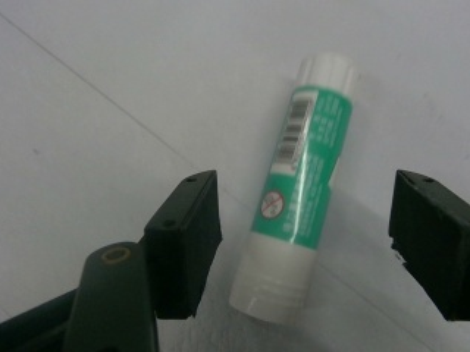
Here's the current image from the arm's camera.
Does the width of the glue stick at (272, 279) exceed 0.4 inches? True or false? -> true
